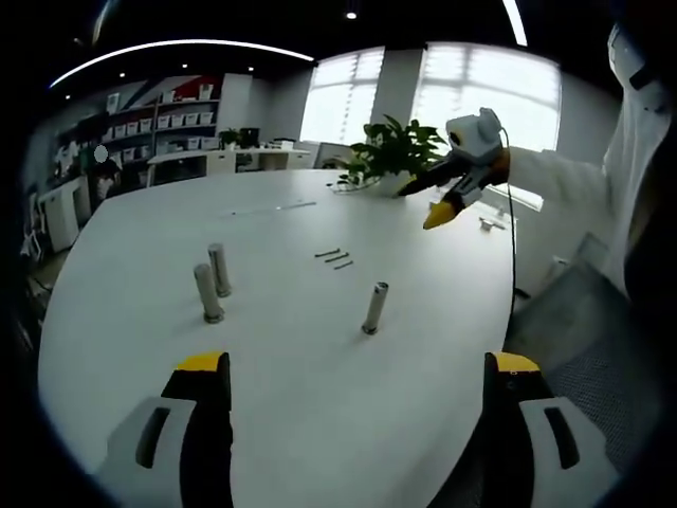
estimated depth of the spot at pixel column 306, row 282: 309 millimeters
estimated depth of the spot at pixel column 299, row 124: 3794 millimeters
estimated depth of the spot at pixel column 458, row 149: 279 millimeters
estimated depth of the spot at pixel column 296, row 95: 3657 millimeters
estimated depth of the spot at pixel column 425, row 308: 302 millimeters
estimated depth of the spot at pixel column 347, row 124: 3085 millimeters
